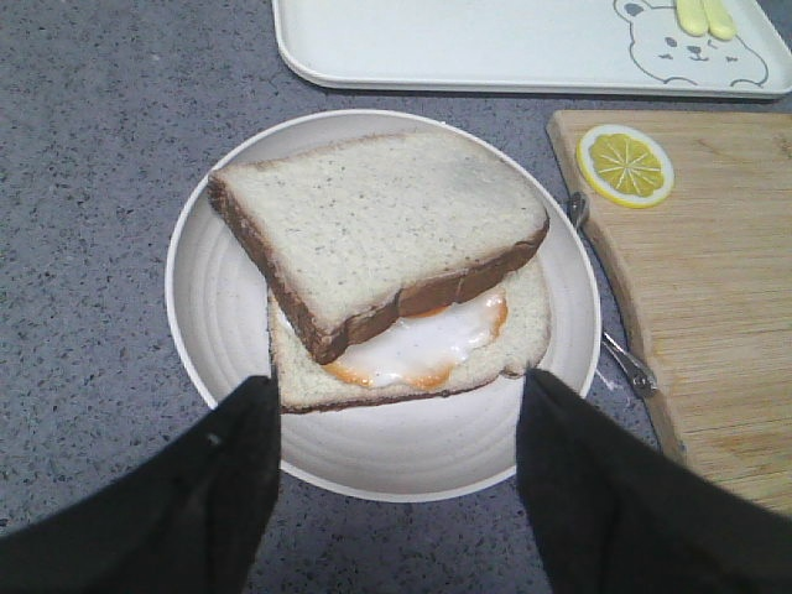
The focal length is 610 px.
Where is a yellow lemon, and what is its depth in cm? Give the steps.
Position in the image: (623, 163)
Edge pixels: (578, 142), (671, 188)
Apparent size = √((671 − 578)² + (188 − 142)²) = 104 px
Real size ≈ 6.0 cm
Distance = focal length × real size ÷ apparent size = 610 × 6.0 ÷ 104 = 35.2 cm
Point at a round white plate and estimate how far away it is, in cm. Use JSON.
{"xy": [438, 448], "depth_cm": 26.3}
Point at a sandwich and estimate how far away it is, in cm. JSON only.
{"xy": [394, 244], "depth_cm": 26.0}
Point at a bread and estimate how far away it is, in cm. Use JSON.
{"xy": [366, 232], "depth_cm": 26.3}
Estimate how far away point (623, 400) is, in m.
0.298
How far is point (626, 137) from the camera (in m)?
0.368
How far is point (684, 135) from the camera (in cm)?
38.5
